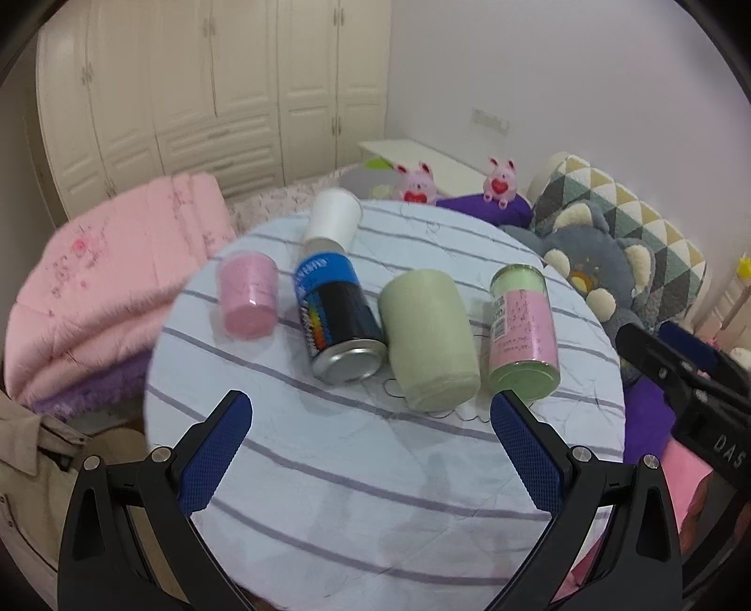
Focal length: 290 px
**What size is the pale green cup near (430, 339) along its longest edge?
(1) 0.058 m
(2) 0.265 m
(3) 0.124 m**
3

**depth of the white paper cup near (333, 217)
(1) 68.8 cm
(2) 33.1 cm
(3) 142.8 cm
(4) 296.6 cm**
2

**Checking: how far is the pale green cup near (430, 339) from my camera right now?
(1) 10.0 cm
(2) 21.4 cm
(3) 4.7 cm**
2

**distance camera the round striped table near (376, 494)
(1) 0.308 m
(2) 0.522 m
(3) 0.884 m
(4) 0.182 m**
4

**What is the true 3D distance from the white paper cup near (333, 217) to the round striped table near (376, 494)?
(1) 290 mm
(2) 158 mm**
1

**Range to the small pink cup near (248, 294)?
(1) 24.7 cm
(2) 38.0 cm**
1

